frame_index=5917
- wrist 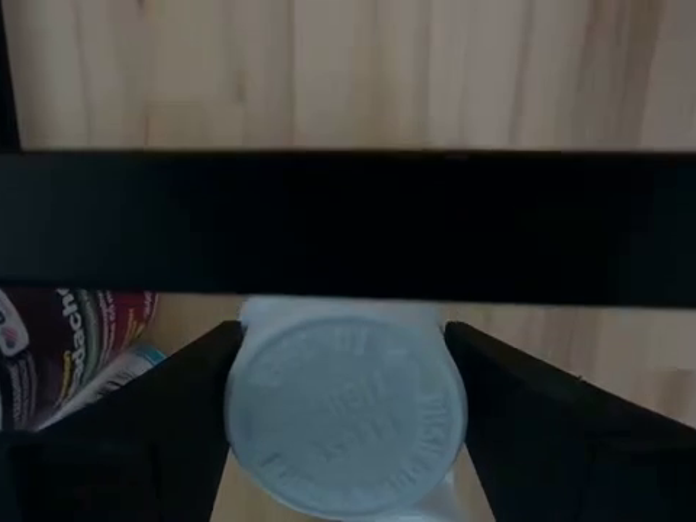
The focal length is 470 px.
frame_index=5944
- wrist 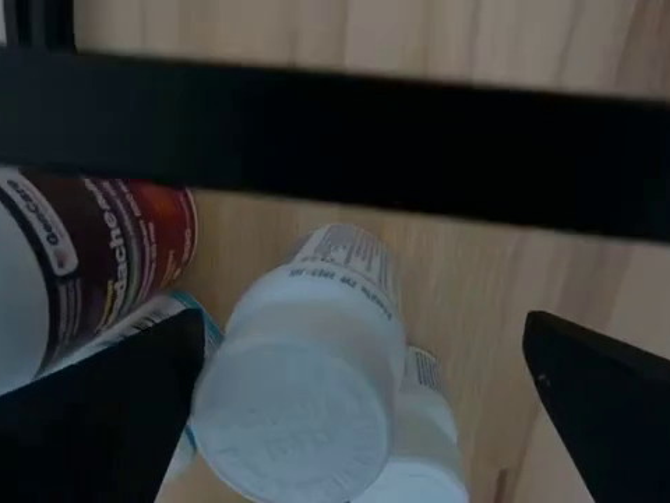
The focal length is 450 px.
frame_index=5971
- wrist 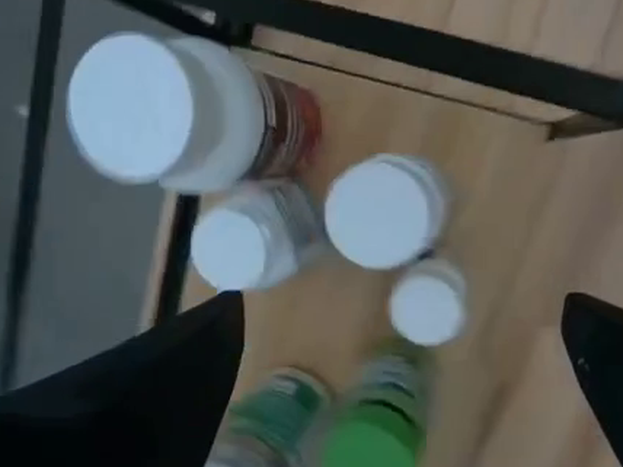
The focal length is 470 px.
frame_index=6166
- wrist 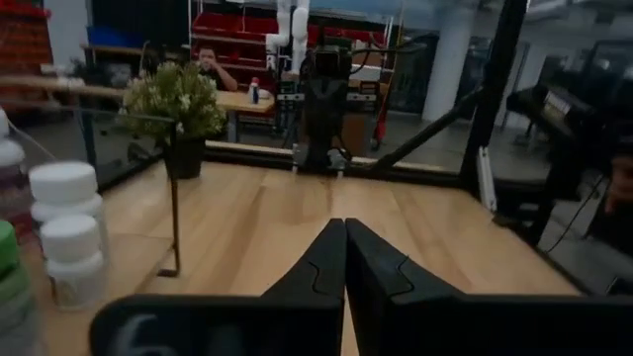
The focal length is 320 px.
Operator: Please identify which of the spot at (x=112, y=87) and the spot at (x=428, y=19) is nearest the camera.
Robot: The nearer one is the spot at (x=112, y=87).
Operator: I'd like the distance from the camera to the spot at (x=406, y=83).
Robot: 208.0 inches.
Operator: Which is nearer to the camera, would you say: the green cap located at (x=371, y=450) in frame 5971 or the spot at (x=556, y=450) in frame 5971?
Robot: That would be the green cap located at (x=371, y=450) in frame 5971.
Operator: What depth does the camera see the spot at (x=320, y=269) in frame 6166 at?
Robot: 2.7 inches.
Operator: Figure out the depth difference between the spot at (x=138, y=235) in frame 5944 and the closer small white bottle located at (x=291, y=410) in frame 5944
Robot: Just about 1.6 inches.
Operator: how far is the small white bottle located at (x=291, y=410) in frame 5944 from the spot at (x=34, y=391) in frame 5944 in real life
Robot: ~1.7 inches
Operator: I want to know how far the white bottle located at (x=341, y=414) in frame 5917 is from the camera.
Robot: Close to 3.3 inches.
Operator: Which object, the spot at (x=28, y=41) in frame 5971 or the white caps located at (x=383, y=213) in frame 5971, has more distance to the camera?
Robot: The spot at (x=28, y=41) in frame 5971 is further away.
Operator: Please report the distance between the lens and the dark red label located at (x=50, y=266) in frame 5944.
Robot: Roughly 3.8 inches from the viewpoint.
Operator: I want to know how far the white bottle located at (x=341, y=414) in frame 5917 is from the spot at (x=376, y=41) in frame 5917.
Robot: Around 6.5 inches.
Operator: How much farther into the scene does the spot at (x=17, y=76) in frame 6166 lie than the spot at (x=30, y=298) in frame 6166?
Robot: Looks like 83.0 inches.
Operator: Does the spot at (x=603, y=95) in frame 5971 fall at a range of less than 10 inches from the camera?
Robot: Yes.
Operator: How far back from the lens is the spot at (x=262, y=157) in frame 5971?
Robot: Roughly 8.2 inches.
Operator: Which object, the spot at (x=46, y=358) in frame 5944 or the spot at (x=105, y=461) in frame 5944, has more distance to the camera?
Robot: I think the spot at (x=46, y=358) in frame 5944.
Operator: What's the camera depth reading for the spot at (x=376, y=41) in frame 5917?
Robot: Around 7.7 inches.
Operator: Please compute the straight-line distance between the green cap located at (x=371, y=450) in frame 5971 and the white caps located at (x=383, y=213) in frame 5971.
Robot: My estimate is 4.0 inches.
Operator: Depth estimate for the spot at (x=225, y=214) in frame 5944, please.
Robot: Close to 6.9 inches.
